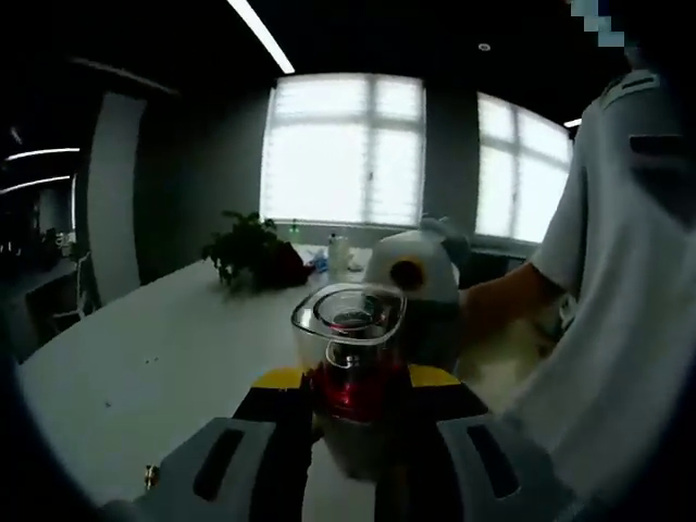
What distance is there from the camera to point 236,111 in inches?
80.60

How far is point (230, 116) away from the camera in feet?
6.766

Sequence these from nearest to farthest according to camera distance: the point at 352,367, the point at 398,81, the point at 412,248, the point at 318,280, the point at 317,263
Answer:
the point at 352,367
the point at 412,248
the point at 318,280
the point at 317,263
the point at 398,81

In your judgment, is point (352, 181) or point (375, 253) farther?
point (352, 181)

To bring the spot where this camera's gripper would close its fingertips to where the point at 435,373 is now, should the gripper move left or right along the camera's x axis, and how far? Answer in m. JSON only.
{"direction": "right", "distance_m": 0.041}

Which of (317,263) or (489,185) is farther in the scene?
(489,185)

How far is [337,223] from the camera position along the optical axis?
247.4 centimetres

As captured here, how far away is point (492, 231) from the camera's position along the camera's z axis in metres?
2.388

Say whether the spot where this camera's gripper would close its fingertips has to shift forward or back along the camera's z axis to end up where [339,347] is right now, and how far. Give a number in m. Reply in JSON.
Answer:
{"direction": "back", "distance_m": 0.034}

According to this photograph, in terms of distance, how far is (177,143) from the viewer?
2109 millimetres

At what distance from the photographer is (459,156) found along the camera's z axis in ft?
7.101

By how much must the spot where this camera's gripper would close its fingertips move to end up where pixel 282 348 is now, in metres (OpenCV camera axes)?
(-0.200, 0.199, 0.482)

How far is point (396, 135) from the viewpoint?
86.18 inches

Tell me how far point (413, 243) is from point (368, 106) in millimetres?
2568

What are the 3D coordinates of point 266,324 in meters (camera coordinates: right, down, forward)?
(-0.291, 0.214, 0.723)

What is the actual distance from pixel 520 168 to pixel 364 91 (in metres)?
2.072

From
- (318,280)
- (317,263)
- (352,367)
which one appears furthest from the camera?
(317,263)

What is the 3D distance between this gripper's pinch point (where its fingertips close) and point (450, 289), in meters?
0.088

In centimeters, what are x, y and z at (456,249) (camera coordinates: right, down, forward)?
(8.2, -0.9, 17.2)

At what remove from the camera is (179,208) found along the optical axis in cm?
235.2

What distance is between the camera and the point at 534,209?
2.263 m

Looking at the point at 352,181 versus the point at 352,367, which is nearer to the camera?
the point at 352,367

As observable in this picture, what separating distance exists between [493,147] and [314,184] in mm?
2134

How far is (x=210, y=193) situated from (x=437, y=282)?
2.923 m

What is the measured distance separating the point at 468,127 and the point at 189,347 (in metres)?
2.943

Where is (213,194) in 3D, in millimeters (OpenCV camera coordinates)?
(-1670, -805, 2322)

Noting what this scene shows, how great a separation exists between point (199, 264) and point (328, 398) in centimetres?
156.9
